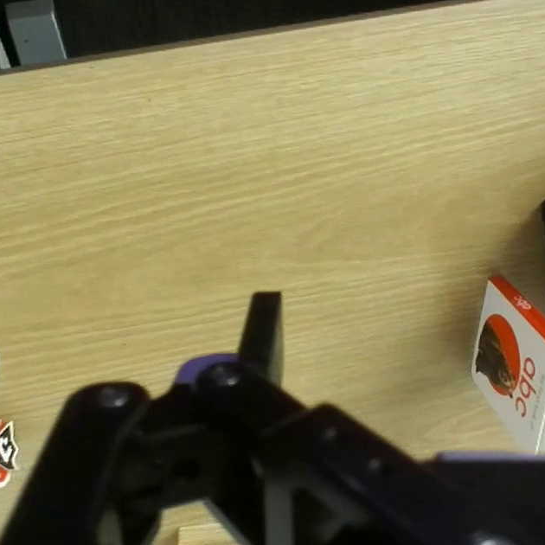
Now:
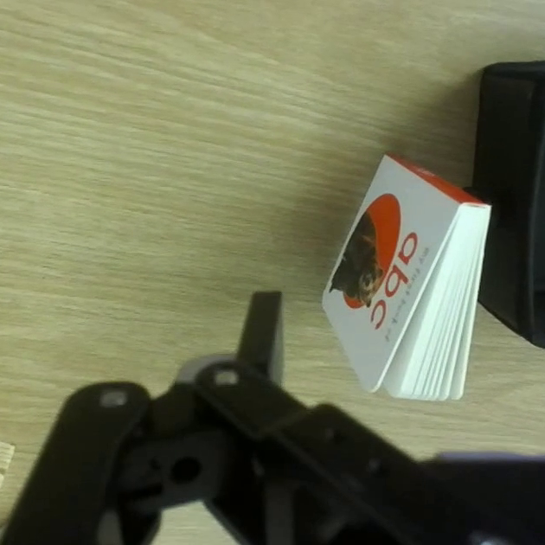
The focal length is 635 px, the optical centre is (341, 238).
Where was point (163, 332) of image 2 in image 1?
[377, 426]
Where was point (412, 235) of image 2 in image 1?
[529, 360]
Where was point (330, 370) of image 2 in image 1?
[487, 411]
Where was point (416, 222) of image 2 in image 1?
[528, 351]
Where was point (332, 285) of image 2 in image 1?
[477, 368]
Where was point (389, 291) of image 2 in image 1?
[524, 393]
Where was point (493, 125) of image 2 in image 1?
out of view
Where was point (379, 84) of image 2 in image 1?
[472, 241]
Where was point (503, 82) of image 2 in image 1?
out of view
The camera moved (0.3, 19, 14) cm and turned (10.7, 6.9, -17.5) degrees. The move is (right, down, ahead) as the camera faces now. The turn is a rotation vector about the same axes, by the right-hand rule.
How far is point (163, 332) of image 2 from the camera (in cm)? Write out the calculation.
In image 1: (377, 426)
Lens distortion: small
With the camera's turn undone = (377, 426) rotated by (-10.7, -6.9, 17.5) degrees = (219, 554)
Parallax in y = 554 - 332 = 222 px
Pixels from centre = 554 - 238 = 316 px
Depth = (focal length * move down - pixels from centre * move ahead) / parallax = (635 * 19 - 316 * 14) / 222 = (12065 - 4424) / 222 = 7641 / 222 = 34.4 cm
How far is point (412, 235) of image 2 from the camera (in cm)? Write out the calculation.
In image 1: (529, 360)
Lens distortion: small
With the camera's turn undone = (529, 360) rotated by (-10.7, -6.9, 17.5) degrees = (393, 525)
Parallax in y = 525 - 235 = 290 px
Pixels from centre = 525 - 238 = 287 px
Depth = (focal length * move down - pixels from centre * move ahead) / parallax = (635 * 19 - 287 * 14) / 290 = (12065 - 4018) / 290 = 8047 / 290 = 27.7 cm
